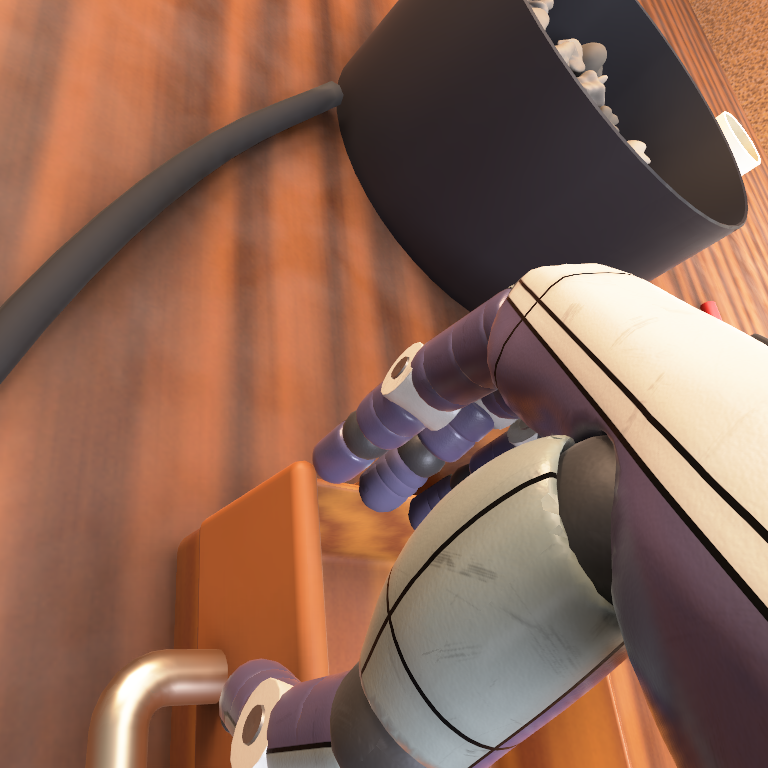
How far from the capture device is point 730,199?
48.9 centimetres

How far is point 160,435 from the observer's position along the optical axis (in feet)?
0.893

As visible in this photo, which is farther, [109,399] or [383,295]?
[383,295]

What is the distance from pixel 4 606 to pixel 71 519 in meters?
0.034

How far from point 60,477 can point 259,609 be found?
103mm

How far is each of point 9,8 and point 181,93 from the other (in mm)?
83

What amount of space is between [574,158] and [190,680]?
0.308m

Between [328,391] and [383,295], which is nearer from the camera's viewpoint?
[328,391]

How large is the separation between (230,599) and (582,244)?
296mm

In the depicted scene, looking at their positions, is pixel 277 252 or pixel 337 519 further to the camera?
pixel 277 252

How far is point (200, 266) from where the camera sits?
32.3 centimetres

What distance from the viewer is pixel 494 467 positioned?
8.9cm

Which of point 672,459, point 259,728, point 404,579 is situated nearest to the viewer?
point 672,459

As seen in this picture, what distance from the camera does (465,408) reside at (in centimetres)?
18.1

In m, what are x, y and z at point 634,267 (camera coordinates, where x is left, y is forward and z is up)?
(-0.153, 0.424, 0.071)

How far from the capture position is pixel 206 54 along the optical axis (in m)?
0.394

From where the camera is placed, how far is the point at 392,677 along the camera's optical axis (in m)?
0.091

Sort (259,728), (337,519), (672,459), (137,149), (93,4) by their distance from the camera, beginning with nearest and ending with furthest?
(672,459) → (259,728) → (337,519) → (137,149) → (93,4)

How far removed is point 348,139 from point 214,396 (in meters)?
0.222

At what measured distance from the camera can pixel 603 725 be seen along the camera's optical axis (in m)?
0.264

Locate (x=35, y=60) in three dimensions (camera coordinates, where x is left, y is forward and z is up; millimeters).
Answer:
(157, 313, 146)

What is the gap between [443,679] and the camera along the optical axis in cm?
8.6

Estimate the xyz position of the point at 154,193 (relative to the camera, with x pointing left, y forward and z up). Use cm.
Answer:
(10.1, 30.3, 8.3)
